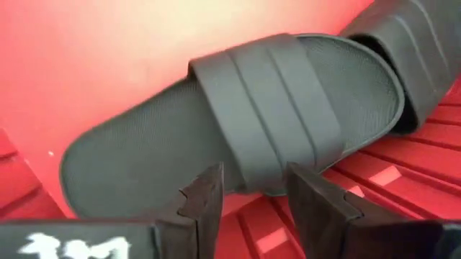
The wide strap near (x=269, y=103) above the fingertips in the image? Yes.
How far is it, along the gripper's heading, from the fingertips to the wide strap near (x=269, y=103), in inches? 1.3 in.
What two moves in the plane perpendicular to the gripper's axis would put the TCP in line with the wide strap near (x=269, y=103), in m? Right 0.011 m, up 0.024 m.
